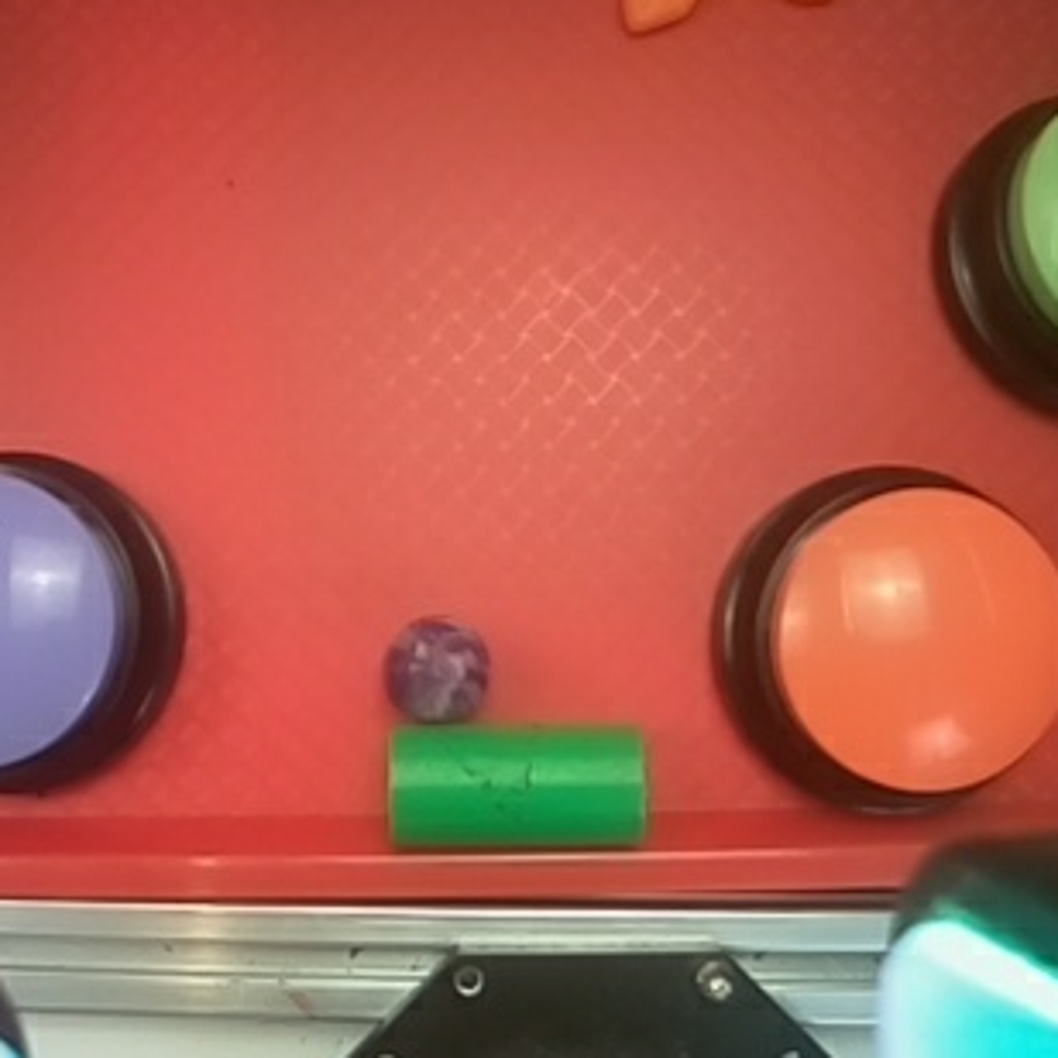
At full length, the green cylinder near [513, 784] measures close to 60 millimetres.
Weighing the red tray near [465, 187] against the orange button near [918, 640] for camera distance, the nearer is the orange button.
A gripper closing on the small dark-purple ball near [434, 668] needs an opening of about 25 millimetres.
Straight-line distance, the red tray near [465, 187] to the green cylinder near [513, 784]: 158 millimetres.
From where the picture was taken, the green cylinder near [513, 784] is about 263 millimetres away.
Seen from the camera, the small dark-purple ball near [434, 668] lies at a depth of 273 millimetres.
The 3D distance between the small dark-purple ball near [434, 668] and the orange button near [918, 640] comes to 112 millimetres.
